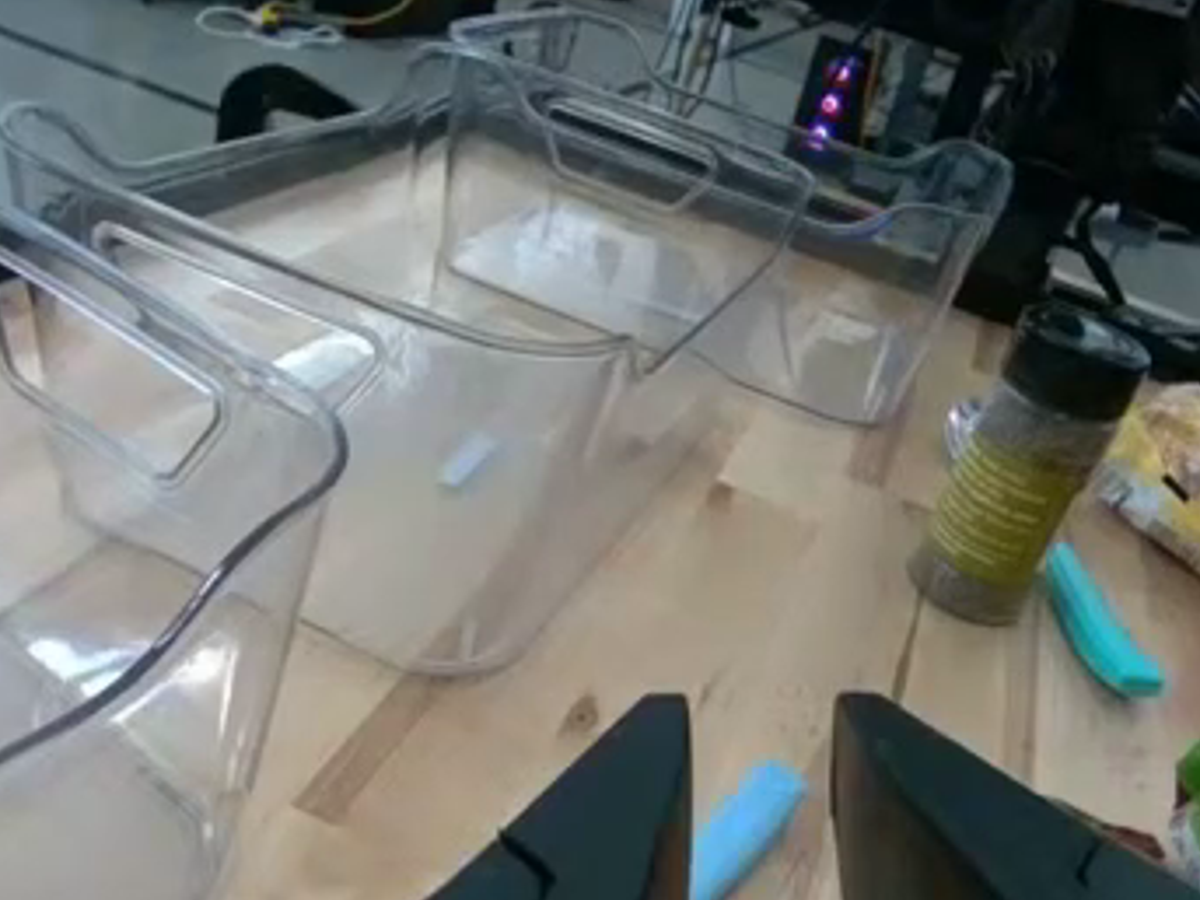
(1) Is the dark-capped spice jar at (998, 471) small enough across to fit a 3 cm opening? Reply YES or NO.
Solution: NO
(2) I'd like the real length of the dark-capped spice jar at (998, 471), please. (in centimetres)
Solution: Judging from the image, the dark-capped spice jar at (998, 471) is about 11.0 cm long.
